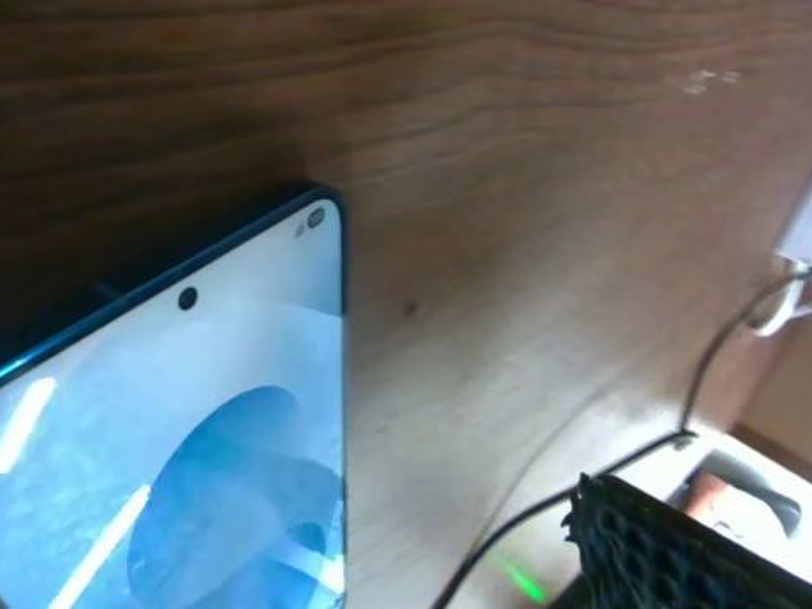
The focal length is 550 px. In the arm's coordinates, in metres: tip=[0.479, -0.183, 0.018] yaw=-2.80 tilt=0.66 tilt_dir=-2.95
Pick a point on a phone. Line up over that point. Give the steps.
Phone: at (117, 472)
Spot straight below the gripper: (258, 426)
Offset right in the image ≈ -0.028 m
Offset up in the image ≈ 0.007 m, after correcting for the viewing angle (in raw pixels, the point is below the landing spot)
Image right, in the arm's axes = (cos(yaw), sin(yaw)) = (cos(-2.80), sin(-2.80)) = (-0.942, -0.335)
Image up, in the arm's axes = (-sin(yaw), cos(yaw)) = (0.335, -0.942)
Move = offset right * image right + offset up * image up = -0.028 * (-0.942, -0.335) + 0.007 * (0.335, -0.942) = (0.029, 0.003) m
Target = tip + move = (0.479, -0.183) + (0.029, 0.003) = (0.508, -0.180) m
Length of the move = sqrt(0.029^2 + 0.003^2) = 0.029 m
Lined up before the move (within 0.02 m)? 0.029 >= 0.02, so no
